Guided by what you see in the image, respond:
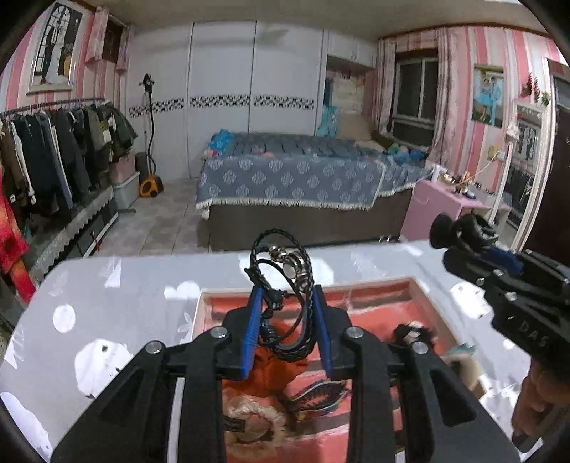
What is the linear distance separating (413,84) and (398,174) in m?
2.087

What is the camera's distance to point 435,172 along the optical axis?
1527mm

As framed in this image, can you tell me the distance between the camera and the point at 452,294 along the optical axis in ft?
1.022

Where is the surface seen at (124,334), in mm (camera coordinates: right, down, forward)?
(-220, 137, 215)

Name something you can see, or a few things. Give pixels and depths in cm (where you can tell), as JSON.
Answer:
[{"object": "worktop", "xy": [125, 303], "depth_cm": 26.1}, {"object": "black braided bracelet", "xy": [283, 285]}, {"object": "pink tray", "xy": [385, 285], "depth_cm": 31.6}]

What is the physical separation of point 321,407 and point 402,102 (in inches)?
146.56

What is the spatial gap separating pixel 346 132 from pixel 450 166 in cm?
184.6

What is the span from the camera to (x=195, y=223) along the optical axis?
1.995 m

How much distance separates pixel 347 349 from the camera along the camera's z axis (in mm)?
70

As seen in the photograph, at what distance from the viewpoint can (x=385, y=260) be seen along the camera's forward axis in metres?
0.407

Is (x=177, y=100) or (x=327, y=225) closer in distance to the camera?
(x=327, y=225)

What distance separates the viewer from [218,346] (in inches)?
2.68

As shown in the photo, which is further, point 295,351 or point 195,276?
point 195,276

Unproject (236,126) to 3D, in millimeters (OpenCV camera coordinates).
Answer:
(-705, -1560, 2856)

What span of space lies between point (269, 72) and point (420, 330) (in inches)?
132.99

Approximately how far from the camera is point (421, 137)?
7.673 feet

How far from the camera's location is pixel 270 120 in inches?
115.05

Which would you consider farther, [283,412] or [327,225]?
[327,225]
